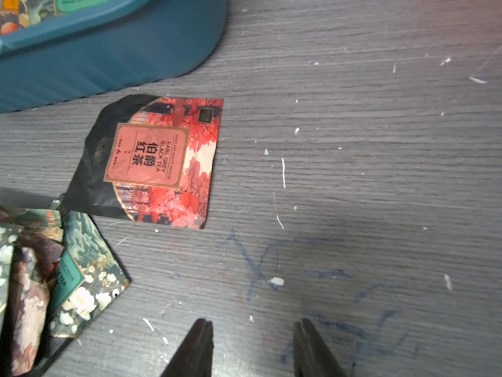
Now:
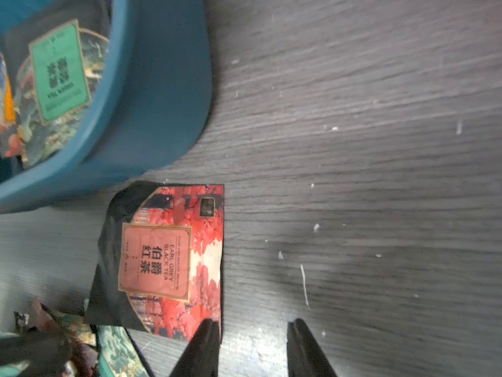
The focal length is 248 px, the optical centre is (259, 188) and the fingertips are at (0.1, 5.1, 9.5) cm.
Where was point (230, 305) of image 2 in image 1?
[216, 194]
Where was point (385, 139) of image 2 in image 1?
[349, 72]
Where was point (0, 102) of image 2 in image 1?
out of view
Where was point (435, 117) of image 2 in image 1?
[380, 61]
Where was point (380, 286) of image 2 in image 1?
[339, 169]
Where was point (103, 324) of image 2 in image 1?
[76, 219]
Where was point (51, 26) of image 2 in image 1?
out of view
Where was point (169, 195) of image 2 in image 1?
[170, 104]
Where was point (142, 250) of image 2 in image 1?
[136, 145]
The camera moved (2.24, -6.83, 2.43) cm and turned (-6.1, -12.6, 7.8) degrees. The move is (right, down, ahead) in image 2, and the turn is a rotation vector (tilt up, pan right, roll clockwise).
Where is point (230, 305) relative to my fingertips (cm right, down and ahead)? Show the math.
Match in image 1: (216, 194)
Lens distortion: small
Without the rotation = (216, 194) rotated by (6.1, 12.6, -7.8) degrees = (270, 170)
Shift in y = 170 - 305 = -135 px
Pixels from centre = 170 - 188 = -18 px
Depth = (focal length * move down - pixels from centre * move ahead) / shift = (248 * (-6.83) - (-18) * 2.43) / (-135) = (-1693.84 - (-43.74)) / (-135) = -1650.1 / (-135) = 12.2 cm
Right of the camera: about -1.4 cm
Down from the camera: about 5.4 cm
From the fingertips = (right, down, depth) - fingertips = (-1.4, 5.4, 12.2) - (0.1, 5.1, 9.5) = (-1.5, 0.3, 2.7) cm
Between the fingers? no
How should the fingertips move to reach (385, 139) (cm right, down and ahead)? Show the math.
Match in image 1: (349, 72)
Lens distortion: small
Without the rotation = (349, 72) rotated by (6.1, 12.6, -7.8) degrees = (403, 5)
Shift in y = 5 - 139 = -134 px
Pixels from centre = 5 - 188 = -183 px
Depth = (focal length * move down - pixels from centre * move ahead) / shift = (248 * (-6.83) - (-183) * 2.43) / (-134) = (-1693.84 - (-444.69)) / (-134) = -1249.15 / (-134) = 9.3 cm
Right of the camera = (x - centre x) * depth / focal length = (385 - 259) * 9.3 / 248 = 4.7 cm
Down from the camera = (y - centre y) * depth / focal length = (139 - 188) * 9.3 / 248 = -1.8 cm
From the fingertips = (right, down, depth) - fingertips = (4.7, -1.8, 9.3) - (0.1, 5.1, 9.5) = (4.6, -6.9, -0.2) cm
Between the fingers? no
